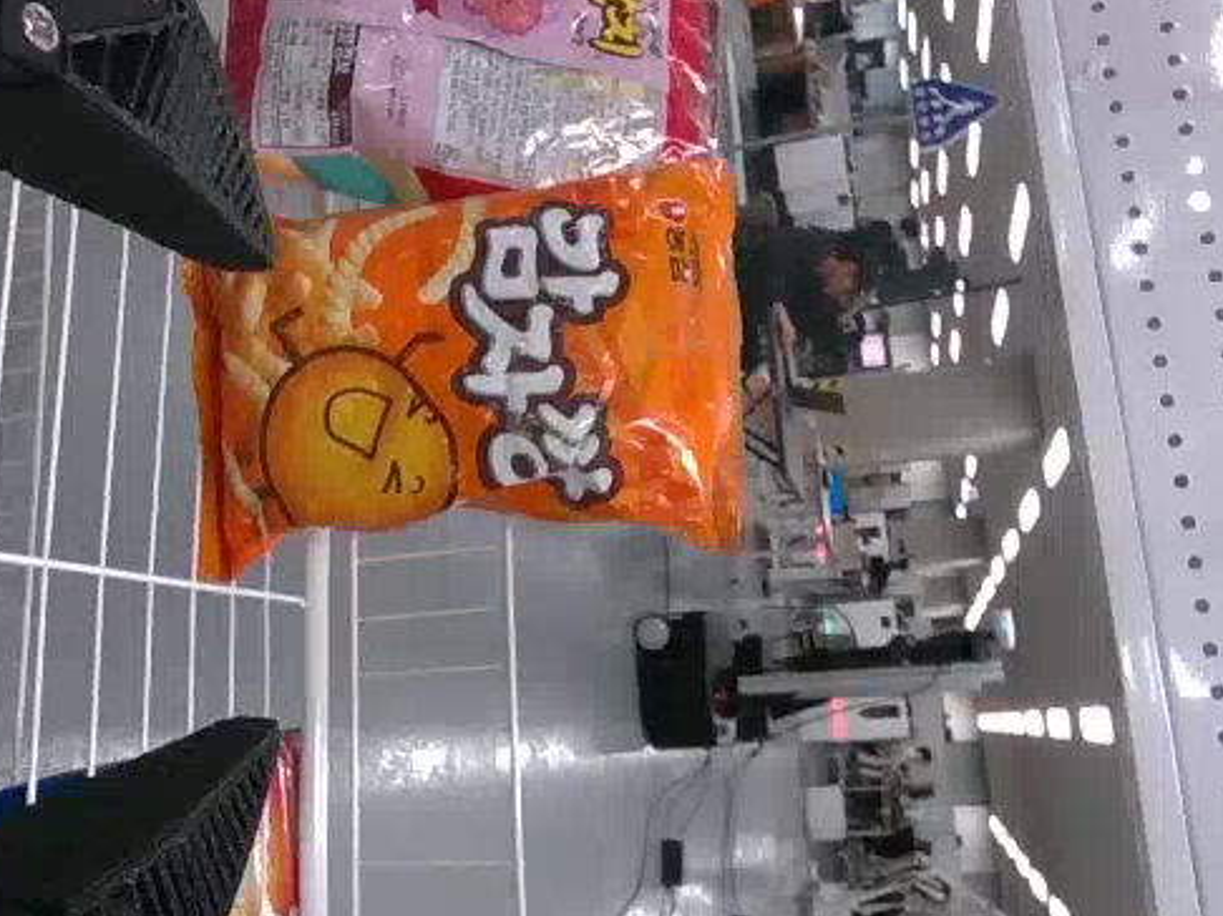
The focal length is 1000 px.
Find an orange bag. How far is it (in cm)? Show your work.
Pixel: (522, 351)
Edge pixels: (196, 385), (739, 351)
Apparent size = √((739 - 196)² + (385 - 351)²) = 544 px
Real size ≈ 22.0 cm
Distance from the camera = focal length · real size / apparent size = 1000 · 22.0 / 544 = 40.4 cm
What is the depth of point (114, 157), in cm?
12.5
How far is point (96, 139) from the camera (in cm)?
12.1
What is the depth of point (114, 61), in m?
0.116
